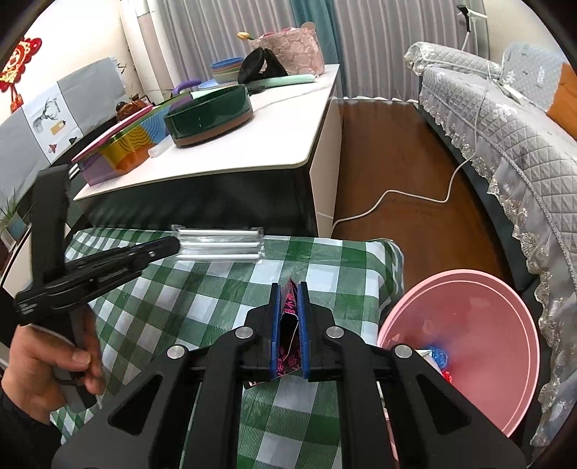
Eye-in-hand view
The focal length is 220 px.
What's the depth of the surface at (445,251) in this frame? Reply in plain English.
Close to 20.9 inches.
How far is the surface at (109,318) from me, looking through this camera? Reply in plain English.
Close to 9.0 inches.
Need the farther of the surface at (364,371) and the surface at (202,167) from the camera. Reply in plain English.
I'd go with the surface at (202,167).
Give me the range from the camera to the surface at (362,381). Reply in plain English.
Approximately 2.0 inches.
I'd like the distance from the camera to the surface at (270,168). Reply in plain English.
Close to 7.8 inches.
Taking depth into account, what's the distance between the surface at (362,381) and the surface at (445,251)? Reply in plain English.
approx 25.7 inches
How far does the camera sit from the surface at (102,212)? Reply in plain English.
Somewhere near 13.7 inches.
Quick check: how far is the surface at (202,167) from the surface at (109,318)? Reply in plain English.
Close to 10.1 inches.
